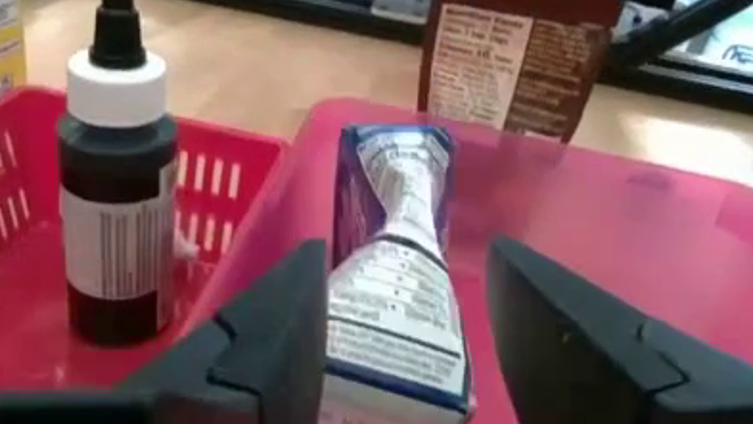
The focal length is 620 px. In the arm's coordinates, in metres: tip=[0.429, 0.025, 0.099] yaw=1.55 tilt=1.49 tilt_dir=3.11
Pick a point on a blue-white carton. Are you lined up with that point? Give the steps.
Blue-white carton: at (387, 286)
Spot straight below the gripper: (373, 380)
Error right in the image ≈ 0.003 m
Error up in the image ≈ 0.021 m
Image right, in the arm's axes = (cos(yaw), sin(yaw)) = (cos(1.55), sin(1.55)) = (0.021, 1.000)
Image up, in the arm's axes = (-sin(yaw), cos(yaw)) = (-1.000, 0.021)
Move = error right × image right + error up × image up = 0.003 × (0.021, 1.000) + 0.021 × (-1.000, 0.021) = (-0.021, 0.003) m
Target = tip + move = (0.429, 0.025) + (-0.021, 0.003) = (0.408, 0.028) m
Length of the move = √((-0.021)² + 0.003²) = 0.021 m
Lined up (within 0.02 m)? 0.021 ≥ 0.02, so no
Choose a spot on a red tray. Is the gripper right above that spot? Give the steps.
Red tray: at (725, 213)
Spot straight below the gripper: (373, 380)
Error right in the image ≈ 0.149 m
Error up in the image ≈ 0.122 m
Image right, in the arm's axes = (cos(yaw), sin(yaw)) = (cos(1.55), sin(1.55)) = (0.021, 1.000)
Image up, in the arm's axes = (-sin(yaw), cos(yaw)) = (-1.000, 0.021)
Move = error right × image right + error up × image up = 0.149 × (0.021, 1.000) + 0.122 × (-1.000, 0.021) = (-0.119, 0.152) m
Target = tip + move = (0.429, 0.025) + (-0.119, 0.152) = (0.310, 0.177) m
Length of the move = √((-0.119)² + 0.152²) = 0.193 m
Lined up (within 0.02 m)? 0.193 ≥ 0.02, so no
